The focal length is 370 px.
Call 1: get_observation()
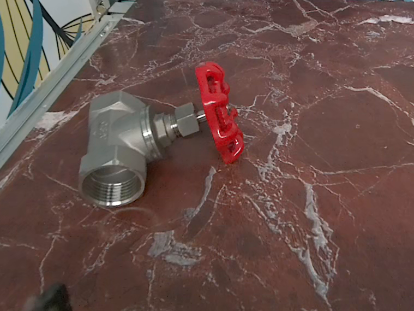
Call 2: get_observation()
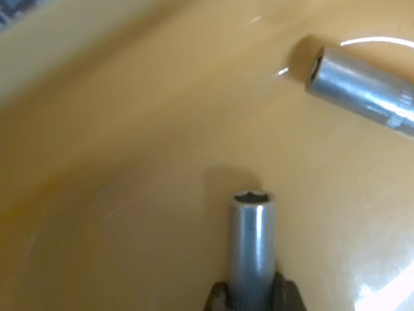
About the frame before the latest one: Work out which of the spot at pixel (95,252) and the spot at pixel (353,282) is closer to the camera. The spot at pixel (353,282).
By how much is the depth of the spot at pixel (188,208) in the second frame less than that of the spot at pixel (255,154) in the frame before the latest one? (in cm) 16.0 cm.
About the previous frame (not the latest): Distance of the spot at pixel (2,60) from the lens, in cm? Approximately 37.4 cm.
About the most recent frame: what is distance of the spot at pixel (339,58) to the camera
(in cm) Approximately 7.8 cm.
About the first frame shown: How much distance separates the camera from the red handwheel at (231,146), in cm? Approximately 23.4 cm.
